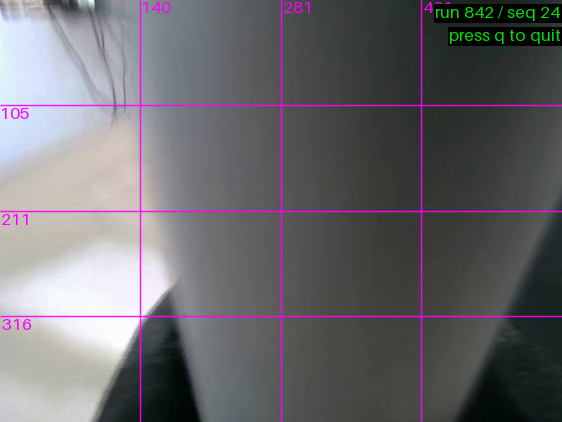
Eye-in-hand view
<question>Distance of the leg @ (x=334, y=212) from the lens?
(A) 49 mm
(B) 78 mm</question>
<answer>A</answer>
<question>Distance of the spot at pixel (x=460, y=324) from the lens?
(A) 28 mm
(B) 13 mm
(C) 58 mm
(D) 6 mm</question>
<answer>C</answer>
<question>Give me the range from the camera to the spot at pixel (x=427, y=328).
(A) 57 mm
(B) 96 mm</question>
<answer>A</answer>
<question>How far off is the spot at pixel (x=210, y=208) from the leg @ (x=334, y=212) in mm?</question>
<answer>19 mm.</answer>
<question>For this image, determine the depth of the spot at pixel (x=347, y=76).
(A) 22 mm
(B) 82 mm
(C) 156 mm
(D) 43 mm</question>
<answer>D</answer>
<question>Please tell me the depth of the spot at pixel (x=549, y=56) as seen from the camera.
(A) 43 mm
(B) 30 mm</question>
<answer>A</answer>
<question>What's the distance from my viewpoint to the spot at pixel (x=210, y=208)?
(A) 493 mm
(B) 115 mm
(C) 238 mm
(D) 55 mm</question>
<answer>D</answer>
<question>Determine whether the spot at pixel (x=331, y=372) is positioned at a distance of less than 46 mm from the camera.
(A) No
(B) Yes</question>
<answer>A</answer>
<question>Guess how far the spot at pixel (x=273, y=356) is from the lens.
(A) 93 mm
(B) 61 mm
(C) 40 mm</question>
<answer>B</answer>
